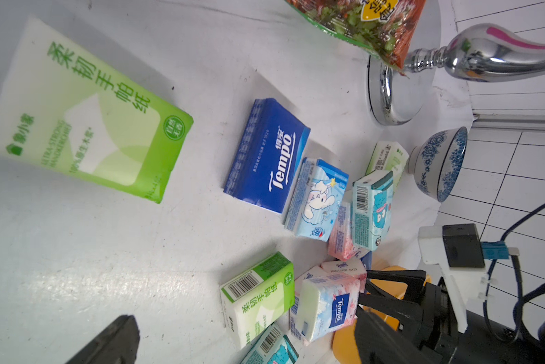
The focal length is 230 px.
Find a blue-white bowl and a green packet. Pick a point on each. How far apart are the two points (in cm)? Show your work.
Blue-white bowl: at (436, 157), depth: about 35.7 cm
Green packet: at (78, 122), depth: about 10.1 cm
Difference across the image: about 37.4 cm
Depth difference = 35.7 - 10.1 = 25.6 cm
Straight-line distance = sqrt(difference across the image^2 + depth difference^2) = sqrt(37.4^2 + 25.6^2) = 45.3 cm
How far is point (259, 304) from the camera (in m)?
0.208
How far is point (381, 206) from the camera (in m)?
0.250
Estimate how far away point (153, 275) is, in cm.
17.2
